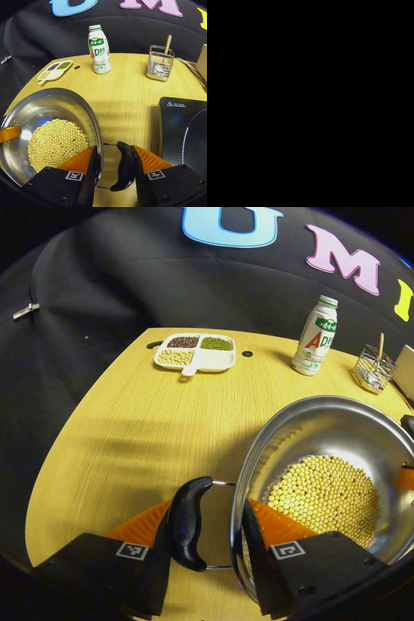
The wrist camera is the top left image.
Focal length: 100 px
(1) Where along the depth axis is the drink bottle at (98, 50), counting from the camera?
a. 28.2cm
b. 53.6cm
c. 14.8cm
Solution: a
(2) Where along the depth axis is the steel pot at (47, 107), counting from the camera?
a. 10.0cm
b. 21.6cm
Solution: b
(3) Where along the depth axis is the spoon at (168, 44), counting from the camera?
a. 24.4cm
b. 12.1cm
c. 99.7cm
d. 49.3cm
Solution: a
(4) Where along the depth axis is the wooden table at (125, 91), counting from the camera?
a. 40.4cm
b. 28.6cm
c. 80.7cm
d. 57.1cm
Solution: b
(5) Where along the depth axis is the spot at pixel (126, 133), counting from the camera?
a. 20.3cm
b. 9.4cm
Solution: a
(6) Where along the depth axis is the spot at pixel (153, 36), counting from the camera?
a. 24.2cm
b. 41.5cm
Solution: b
